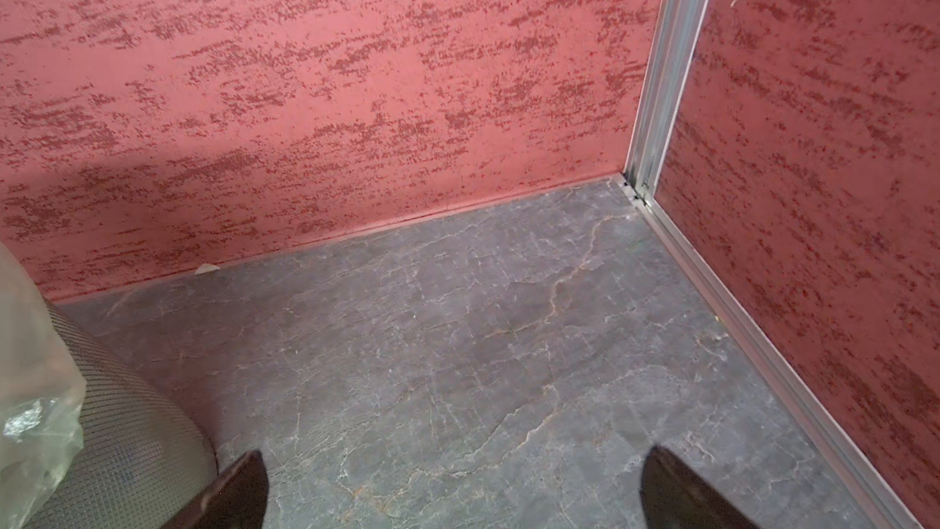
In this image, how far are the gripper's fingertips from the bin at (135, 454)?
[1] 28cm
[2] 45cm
1
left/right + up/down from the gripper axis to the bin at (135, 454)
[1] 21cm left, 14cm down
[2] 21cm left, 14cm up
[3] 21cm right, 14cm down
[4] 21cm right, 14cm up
1
